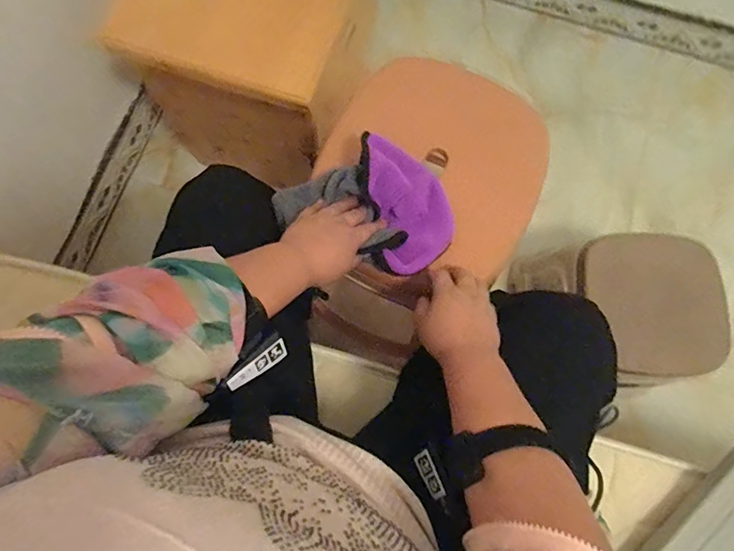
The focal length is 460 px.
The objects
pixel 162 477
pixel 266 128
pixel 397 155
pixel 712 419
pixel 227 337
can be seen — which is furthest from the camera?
pixel 712 419

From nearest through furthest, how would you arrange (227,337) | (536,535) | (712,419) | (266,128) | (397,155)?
(536,535)
(227,337)
(397,155)
(266,128)
(712,419)

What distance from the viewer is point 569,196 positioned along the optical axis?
1.119 metres

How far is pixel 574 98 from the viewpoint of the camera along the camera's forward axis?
1147 mm

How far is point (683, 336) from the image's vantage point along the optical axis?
0.741 meters

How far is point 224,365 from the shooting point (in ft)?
1.116

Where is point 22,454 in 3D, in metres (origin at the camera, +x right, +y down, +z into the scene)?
(-0.163, 0.085, 0.217)

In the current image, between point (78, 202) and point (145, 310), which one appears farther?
point (78, 202)

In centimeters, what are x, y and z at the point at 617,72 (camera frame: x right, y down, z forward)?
(63.6, -51.5, 116.6)

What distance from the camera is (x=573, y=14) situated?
1196 mm

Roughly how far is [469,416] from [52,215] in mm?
895

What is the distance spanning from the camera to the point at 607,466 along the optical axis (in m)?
0.545

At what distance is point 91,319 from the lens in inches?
11.09

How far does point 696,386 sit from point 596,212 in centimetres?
46.2

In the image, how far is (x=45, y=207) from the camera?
862mm

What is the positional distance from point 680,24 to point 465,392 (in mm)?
1288

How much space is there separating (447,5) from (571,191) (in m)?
0.565

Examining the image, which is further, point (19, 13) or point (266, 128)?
point (266, 128)

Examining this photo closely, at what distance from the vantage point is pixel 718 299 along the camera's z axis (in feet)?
2.499

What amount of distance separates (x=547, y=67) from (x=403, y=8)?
1.325ft

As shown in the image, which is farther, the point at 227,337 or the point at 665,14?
the point at 665,14

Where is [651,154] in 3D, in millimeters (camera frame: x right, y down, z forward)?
(714, -303, 1153)

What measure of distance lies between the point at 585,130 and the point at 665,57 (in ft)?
0.965
